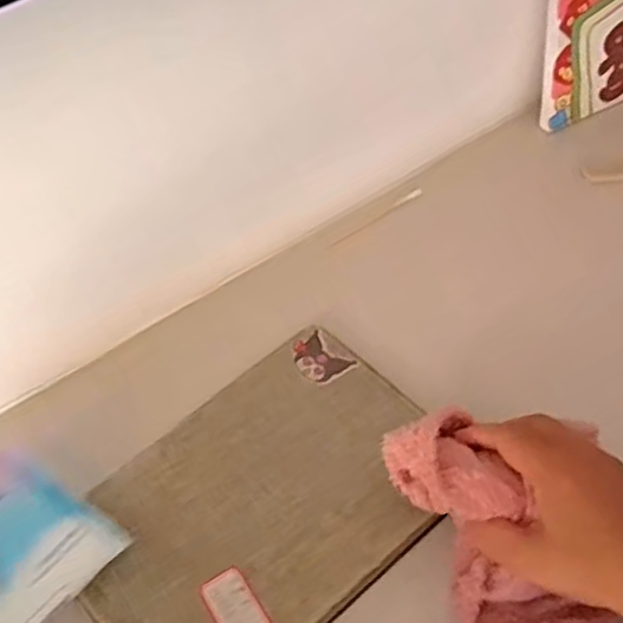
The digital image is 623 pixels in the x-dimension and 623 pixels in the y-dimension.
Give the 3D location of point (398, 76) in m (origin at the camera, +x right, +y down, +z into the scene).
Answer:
(0.080, -0.207, 0.706)

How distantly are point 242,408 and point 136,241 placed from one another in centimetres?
25.0

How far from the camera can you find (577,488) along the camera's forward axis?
1.249 ft

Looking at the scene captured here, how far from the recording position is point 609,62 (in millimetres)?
680

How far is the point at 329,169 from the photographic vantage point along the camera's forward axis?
73.3 cm

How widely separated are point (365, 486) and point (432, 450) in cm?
6.6

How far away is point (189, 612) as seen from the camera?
0.431 meters

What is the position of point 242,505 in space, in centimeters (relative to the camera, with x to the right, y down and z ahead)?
(-4.2, 12.2, 47.2)

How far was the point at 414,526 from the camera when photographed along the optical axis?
44.1 centimetres

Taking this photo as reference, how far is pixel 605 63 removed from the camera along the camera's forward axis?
2.236ft

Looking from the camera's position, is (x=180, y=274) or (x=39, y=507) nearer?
(x=39, y=507)

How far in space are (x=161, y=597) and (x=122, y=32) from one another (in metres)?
0.464

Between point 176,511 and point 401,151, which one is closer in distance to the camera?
point 176,511

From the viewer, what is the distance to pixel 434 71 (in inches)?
27.55

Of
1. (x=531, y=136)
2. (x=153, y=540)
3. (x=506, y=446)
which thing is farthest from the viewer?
(x=531, y=136)

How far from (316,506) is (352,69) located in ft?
1.362

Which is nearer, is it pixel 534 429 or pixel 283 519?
pixel 534 429

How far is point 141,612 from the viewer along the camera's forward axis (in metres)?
0.434

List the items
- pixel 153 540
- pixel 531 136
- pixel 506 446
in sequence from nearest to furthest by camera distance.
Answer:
pixel 506 446 < pixel 153 540 < pixel 531 136

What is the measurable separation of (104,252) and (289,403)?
10.56 inches

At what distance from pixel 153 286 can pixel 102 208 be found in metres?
0.080

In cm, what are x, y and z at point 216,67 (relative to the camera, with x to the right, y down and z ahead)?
(-8.0, -20.8, 69.4)

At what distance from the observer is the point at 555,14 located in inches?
25.08
